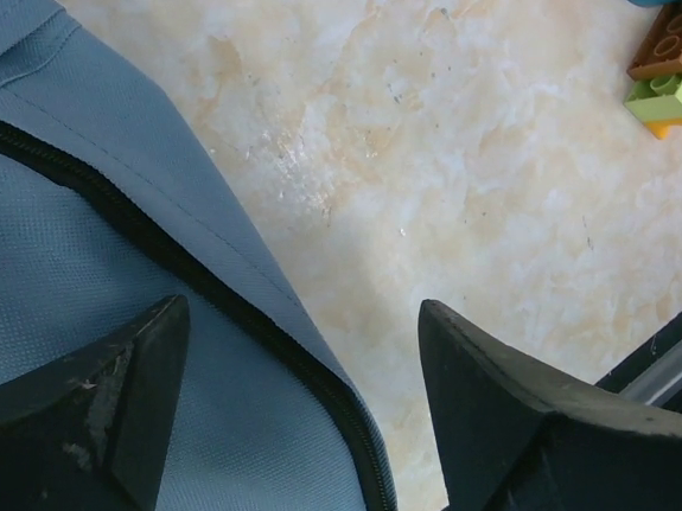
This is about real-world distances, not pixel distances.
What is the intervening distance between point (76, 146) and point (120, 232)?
0.027 metres

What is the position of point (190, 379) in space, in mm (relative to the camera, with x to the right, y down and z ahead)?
(-45, 37, 151)

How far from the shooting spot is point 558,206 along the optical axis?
1.022 ft

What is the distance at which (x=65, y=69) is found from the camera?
155 millimetres

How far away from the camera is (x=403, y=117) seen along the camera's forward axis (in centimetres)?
26.6

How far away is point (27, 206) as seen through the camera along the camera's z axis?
0.426 feet

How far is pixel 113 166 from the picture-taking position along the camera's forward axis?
141mm

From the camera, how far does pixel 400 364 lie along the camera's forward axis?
0.936ft

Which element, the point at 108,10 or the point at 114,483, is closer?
the point at 114,483

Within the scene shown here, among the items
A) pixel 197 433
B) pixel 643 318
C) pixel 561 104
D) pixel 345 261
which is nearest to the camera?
pixel 197 433

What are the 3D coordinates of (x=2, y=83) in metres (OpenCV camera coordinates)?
(-0.097, -0.049, 0.137)

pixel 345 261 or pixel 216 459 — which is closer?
pixel 216 459

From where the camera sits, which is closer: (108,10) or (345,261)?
(108,10)

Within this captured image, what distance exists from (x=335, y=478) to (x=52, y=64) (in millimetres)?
163

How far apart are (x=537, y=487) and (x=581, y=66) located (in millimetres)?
290

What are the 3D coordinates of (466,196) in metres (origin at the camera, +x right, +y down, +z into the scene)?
(0.068, -0.033, 0.287)

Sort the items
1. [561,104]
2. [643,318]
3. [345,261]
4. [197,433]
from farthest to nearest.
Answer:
[643,318] → [561,104] → [345,261] → [197,433]

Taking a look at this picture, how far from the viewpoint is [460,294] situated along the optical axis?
0.965 ft

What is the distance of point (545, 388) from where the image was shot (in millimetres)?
86

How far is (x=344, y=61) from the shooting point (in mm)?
249

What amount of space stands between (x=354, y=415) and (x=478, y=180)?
165mm

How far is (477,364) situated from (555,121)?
0.798 ft

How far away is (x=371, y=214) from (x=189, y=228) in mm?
135
